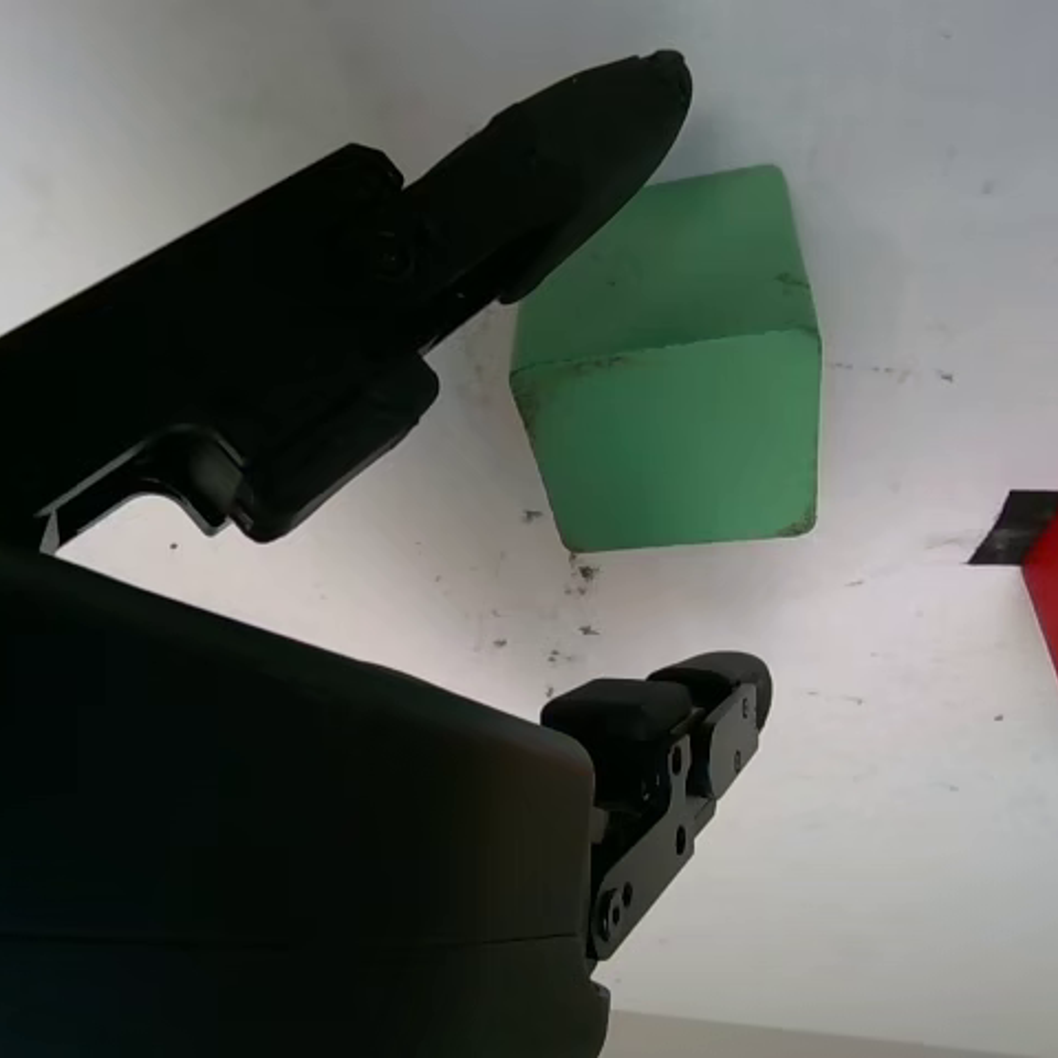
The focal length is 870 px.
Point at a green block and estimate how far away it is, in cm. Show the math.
Position in the image: (677, 364)
Endpoints: (514, 394), (820, 343)
Size in the image = √((820 − 514)² + (394 − 343)²) = 310 px
True size ≈ 4.6 cm
Depth = focal length × true size / size in the image = 870 × 4.6 / 310 = 12.9 cm
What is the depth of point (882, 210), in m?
0.159
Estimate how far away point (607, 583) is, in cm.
25.2
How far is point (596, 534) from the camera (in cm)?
15.7
